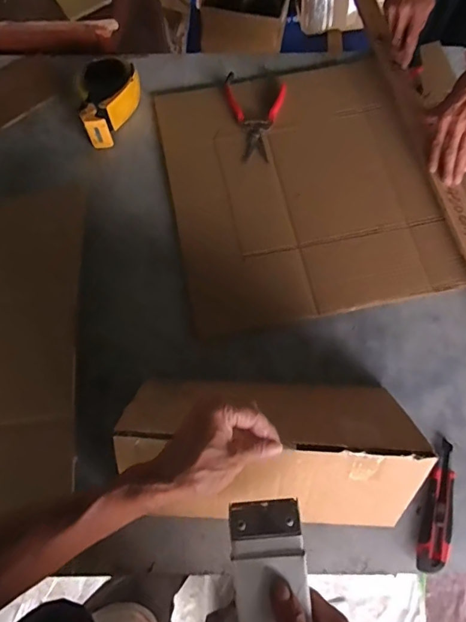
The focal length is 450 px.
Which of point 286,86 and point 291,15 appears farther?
point 291,15

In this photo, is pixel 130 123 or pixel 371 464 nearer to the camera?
pixel 371 464

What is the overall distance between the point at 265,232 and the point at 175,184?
0.610 ft

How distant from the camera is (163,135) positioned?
0.836 metres

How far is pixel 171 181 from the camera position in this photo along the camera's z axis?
80.2 centimetres

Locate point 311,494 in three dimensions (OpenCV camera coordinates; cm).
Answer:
(9.9, 23.1, 56.4)

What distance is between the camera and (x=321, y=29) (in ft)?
5.811

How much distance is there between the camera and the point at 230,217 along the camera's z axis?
2.549 ft

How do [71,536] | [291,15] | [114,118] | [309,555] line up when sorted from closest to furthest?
[71,536] → [309,555] → [114,118] → [291,15]

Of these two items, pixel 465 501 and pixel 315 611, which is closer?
pixel 315 611

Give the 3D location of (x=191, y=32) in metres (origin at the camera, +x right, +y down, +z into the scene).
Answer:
(-0.160, -1.086, 1.743)

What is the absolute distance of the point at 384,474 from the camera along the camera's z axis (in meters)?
0.514

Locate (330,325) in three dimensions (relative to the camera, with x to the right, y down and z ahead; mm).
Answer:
(155, 23, 707)

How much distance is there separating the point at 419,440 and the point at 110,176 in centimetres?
65.2

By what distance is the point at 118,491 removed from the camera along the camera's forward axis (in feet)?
1.240

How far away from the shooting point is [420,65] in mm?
817

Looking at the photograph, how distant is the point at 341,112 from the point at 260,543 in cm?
75.4

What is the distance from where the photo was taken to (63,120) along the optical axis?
83.2 centimetres

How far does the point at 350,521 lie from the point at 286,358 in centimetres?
24.9

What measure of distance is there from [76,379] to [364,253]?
19.65 inches

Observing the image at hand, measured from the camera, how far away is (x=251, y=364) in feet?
2.352

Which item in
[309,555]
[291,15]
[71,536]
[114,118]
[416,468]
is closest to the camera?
[71,536]

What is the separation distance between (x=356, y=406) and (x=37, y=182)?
655 millimetres
